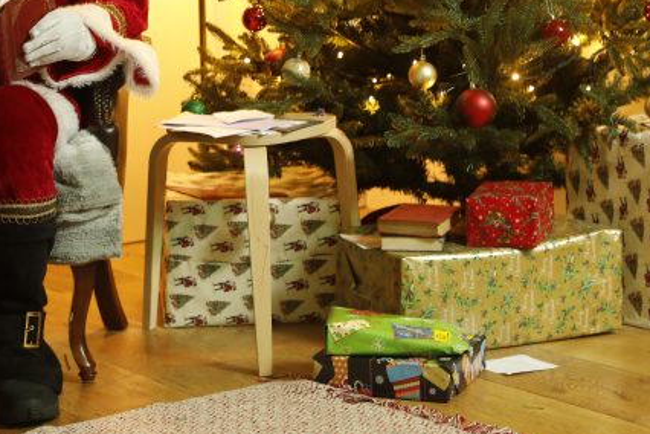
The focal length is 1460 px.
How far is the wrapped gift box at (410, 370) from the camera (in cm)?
250.2
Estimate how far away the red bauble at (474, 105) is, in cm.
288.7
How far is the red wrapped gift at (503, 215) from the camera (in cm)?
282.6
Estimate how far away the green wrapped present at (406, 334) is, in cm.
256.1
